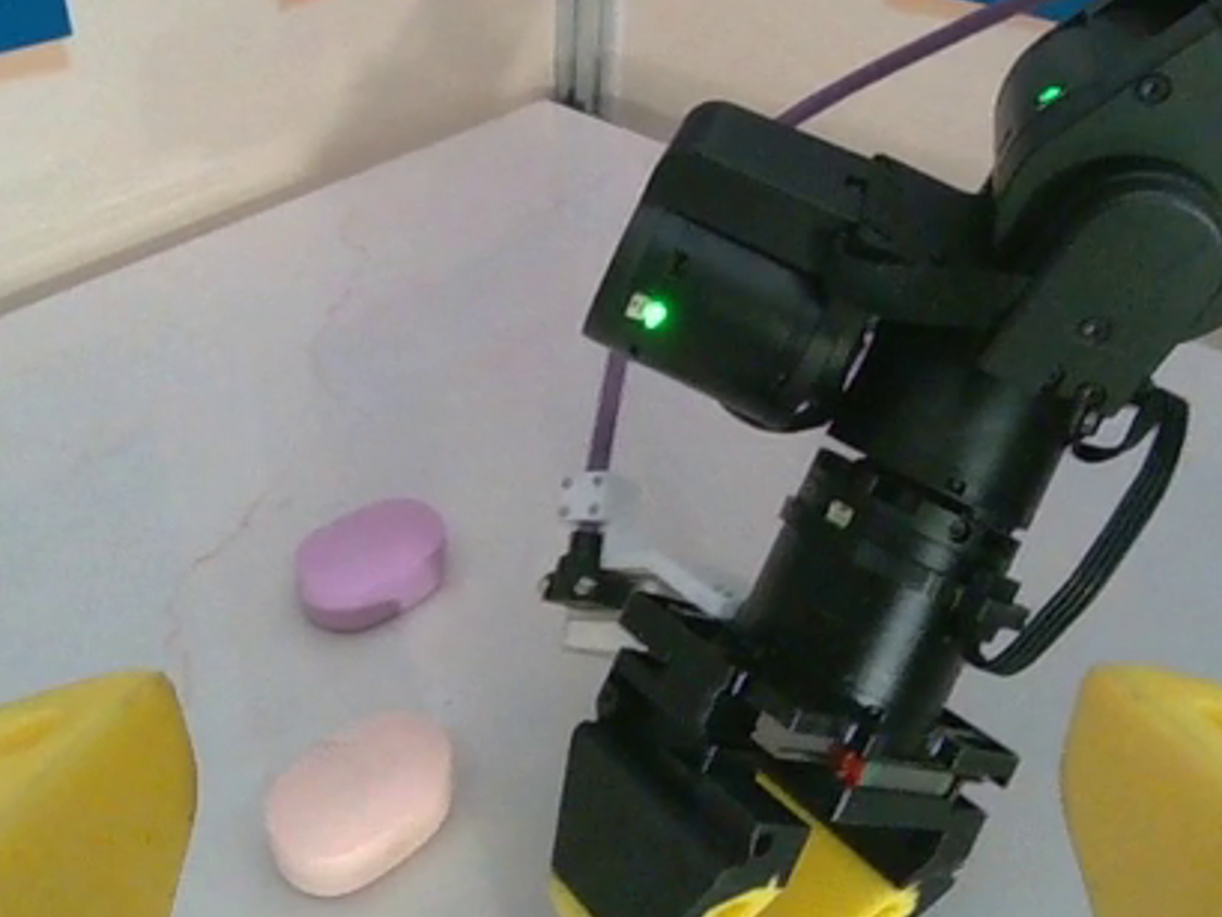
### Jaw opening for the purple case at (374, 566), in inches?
I'd put it at 2 in.

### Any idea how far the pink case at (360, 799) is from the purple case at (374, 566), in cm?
10 cm

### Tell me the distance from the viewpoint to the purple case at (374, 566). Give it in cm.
Somewhere near 43 cm.

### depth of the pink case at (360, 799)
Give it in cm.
Somewhere near 35 cm.

